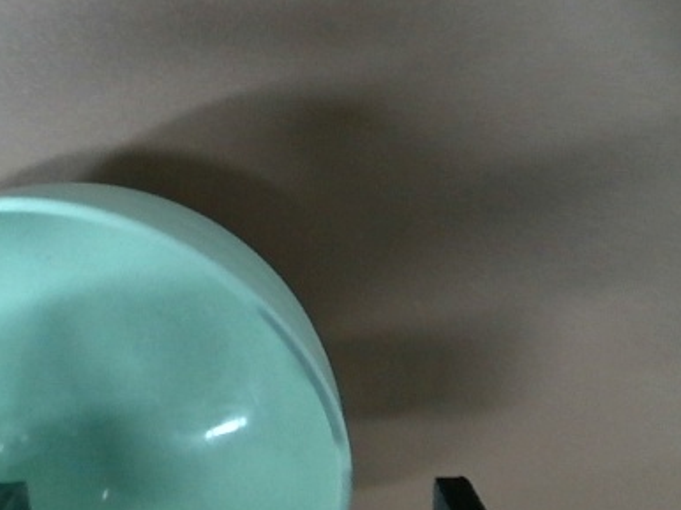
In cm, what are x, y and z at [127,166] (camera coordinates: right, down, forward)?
(-6.1, -2.5, 19.1)

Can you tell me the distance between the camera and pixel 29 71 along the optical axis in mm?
180

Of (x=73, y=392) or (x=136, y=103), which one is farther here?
(x=73, y=392)

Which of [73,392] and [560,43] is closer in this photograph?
[560,43]

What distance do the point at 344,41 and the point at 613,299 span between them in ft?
0.341

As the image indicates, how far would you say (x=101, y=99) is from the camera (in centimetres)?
18.2

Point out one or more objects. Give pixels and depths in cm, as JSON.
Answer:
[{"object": "green bowl", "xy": [82, 396], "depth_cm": 21.5}]

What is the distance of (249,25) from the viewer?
0.173 metres

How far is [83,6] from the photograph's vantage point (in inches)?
6.78

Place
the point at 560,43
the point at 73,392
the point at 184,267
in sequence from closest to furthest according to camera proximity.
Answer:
1. the point at 560,43
2. the point at 184,267
3. the point at 73,392

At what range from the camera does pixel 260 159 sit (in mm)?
188

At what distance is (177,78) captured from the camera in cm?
17.9

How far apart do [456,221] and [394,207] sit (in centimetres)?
1.7

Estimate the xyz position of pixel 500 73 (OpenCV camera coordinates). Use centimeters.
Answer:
(4.0, -4.6, 17.5)

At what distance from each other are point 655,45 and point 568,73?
0.067ft

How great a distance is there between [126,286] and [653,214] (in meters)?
0.148

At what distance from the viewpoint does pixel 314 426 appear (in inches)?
7.22

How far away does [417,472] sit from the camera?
23.0 cm
